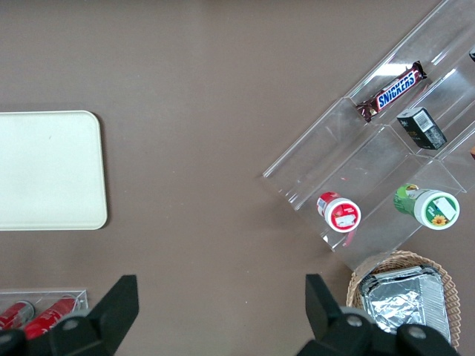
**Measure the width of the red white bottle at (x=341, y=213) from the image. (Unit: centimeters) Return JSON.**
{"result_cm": 4.5}

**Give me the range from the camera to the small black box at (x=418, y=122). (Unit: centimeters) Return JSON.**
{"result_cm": 46.6}

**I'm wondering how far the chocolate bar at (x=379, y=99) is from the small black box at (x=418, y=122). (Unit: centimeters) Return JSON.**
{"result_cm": 8.1}

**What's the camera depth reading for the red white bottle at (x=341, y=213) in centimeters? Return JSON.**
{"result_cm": 42.2}

